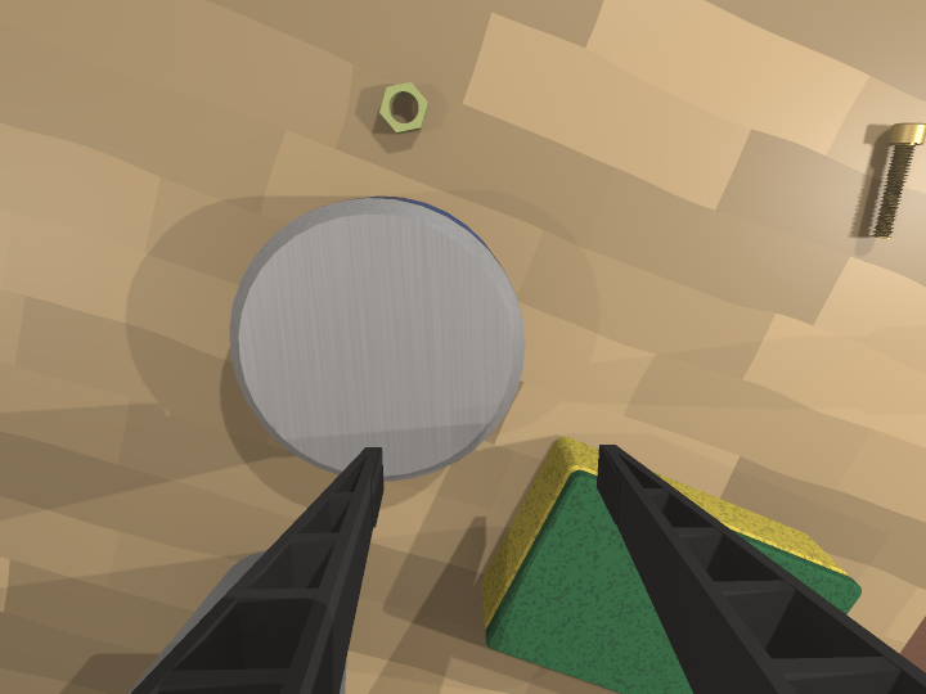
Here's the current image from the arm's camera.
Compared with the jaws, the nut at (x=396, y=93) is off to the left.
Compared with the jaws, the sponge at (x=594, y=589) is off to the right.
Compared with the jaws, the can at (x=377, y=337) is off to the left.
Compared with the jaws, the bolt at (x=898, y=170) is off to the right.
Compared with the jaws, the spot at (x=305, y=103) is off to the left.
